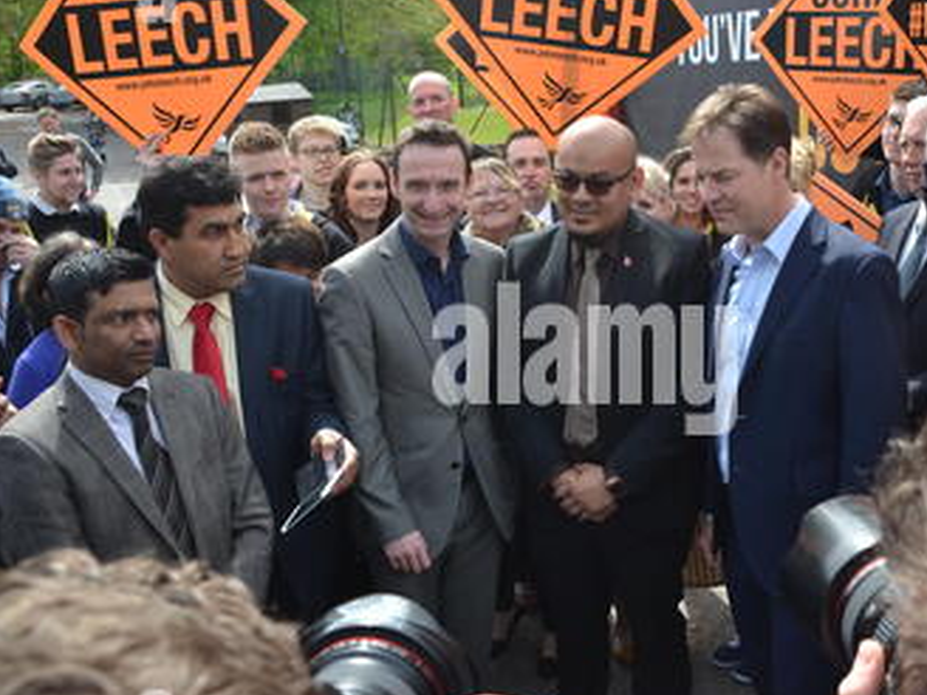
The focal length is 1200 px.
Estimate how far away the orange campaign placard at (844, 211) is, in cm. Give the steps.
Edge pixels: (809, 183), (878, 235)
Actual size ≈ 35.3 cm
Size in pixels = sqrt((878 - 809)^2 + (235 - 183)^2) = 86 px
Depth = focal length * actual size / size in pixels = 1200 * 35.3 / 86 = 492.6 cm
